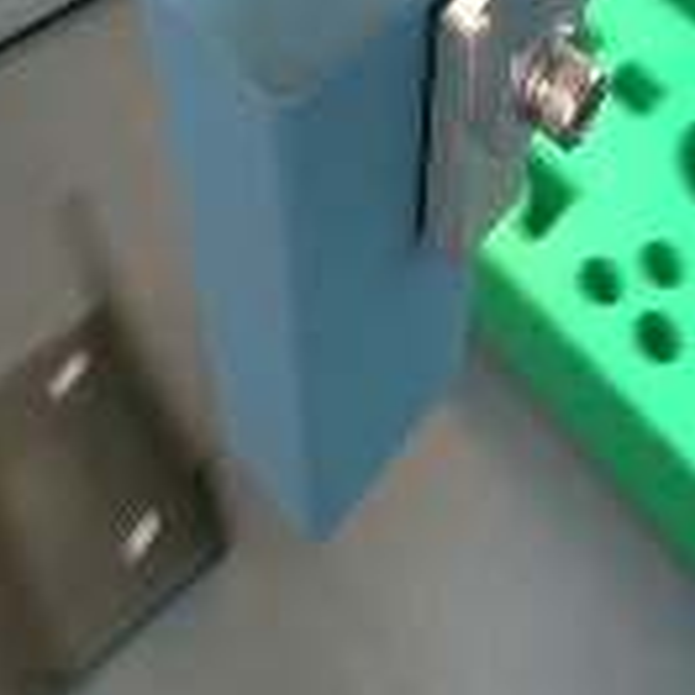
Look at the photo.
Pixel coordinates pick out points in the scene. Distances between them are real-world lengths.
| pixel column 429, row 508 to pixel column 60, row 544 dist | 16.9 centimeters. |
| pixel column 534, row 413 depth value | 41.0 centimeters. |
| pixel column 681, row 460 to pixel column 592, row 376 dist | 4.6 centimeters. |
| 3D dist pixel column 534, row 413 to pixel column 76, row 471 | 22.2 centimeters. |
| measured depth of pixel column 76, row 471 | 38.6 centimeters. |
